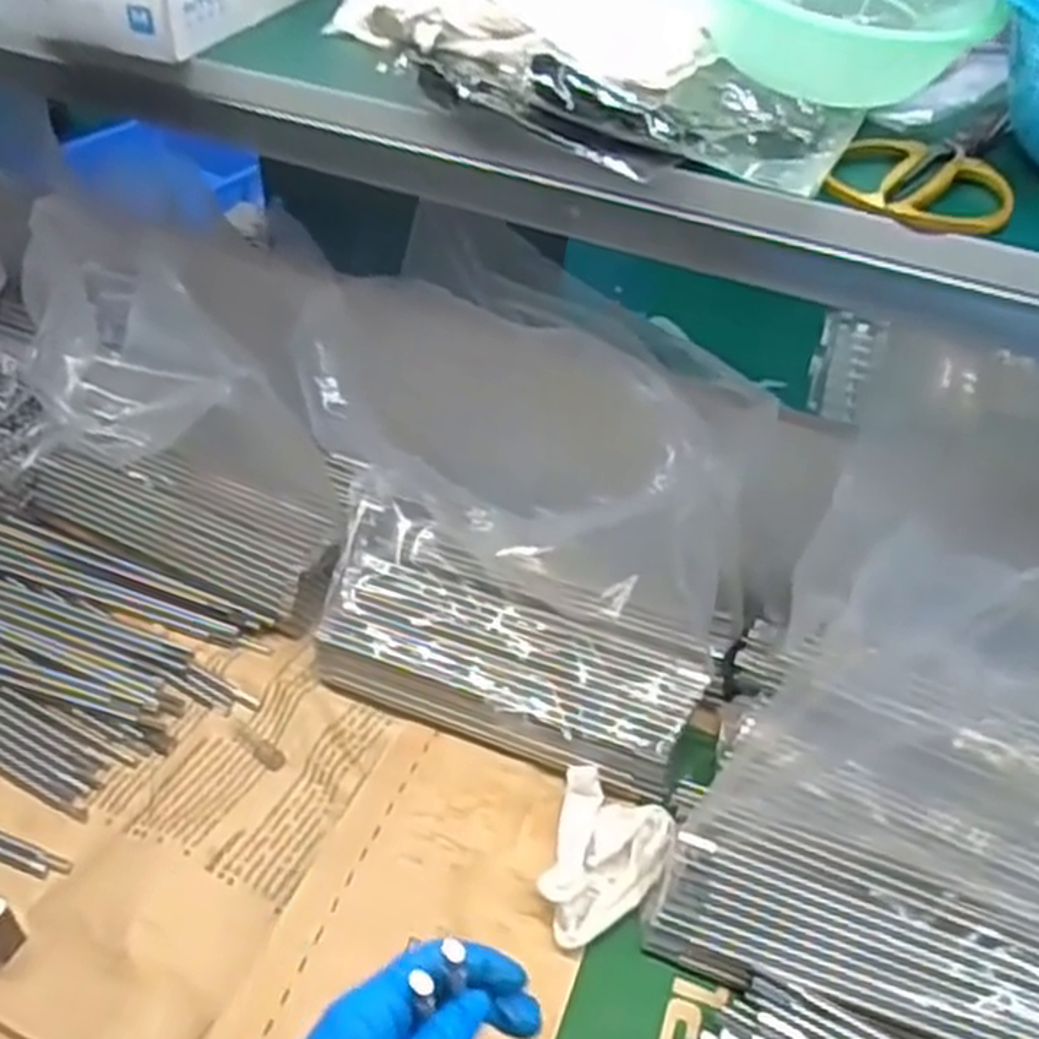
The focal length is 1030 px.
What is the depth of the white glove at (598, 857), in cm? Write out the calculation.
Endpoints: (600, 776), (556, 944)
Actual size ≈ 11.9 cm
Size in pixels = √((600 − 556)² + (944 − 776)²) = 174 px
Distance from the camera = focal length × actual size / size in pixels = 1030 × 11.9 / 174 = 70.4 cm
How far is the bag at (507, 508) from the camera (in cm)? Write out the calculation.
Endpoints: (599, 297), (602, 783)
Actual size ≈ 34.8 cm
Size in pixels = √((602 − 599)² + (783 − 297)²) = 486 px
Distance from the camera = focal length × actual size / size in pixels = 1030 × 34.8 / 486 = 73.8 cm
